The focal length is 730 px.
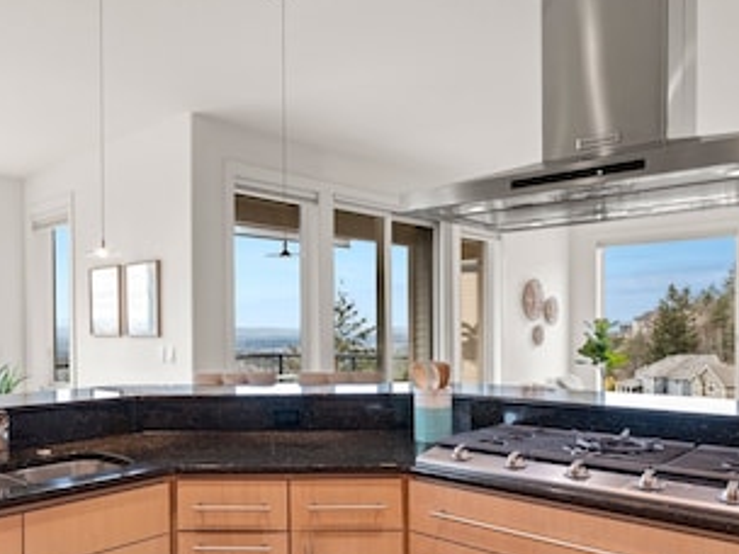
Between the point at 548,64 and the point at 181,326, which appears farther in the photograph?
the point at 181,326

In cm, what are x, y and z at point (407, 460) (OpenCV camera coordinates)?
(10, 55, 215)

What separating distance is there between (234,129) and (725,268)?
526 centimetres

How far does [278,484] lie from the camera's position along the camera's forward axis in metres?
2.05

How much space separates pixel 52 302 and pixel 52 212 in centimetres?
82

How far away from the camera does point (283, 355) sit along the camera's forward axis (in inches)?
207

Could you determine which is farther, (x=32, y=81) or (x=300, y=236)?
(x=300, y=236)

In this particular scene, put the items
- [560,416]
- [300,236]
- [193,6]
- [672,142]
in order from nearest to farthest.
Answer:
[672,142]
[560,416]
[193,6]
[300,236]

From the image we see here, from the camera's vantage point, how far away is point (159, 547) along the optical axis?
1.96 meters

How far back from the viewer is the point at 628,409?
231 centimetres

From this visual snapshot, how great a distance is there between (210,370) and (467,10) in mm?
2573

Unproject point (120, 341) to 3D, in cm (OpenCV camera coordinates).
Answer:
(-178, 46, 497)

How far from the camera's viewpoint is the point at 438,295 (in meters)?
6.67

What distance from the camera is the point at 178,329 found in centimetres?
451

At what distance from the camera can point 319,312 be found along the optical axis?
5366 mm

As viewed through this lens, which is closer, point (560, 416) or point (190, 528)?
point (190, 528)

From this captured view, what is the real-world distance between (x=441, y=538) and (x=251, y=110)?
3173 millimetres

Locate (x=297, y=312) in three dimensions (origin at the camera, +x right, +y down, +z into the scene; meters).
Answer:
(-0.54, 0.27, 5.31)

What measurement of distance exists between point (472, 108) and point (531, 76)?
1.99 feet

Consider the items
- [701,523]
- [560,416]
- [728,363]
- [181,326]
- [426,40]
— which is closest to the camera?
[701,523]

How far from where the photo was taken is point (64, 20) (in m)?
3.05

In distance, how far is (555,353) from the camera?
8312 millimetres

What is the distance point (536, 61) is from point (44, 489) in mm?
3176
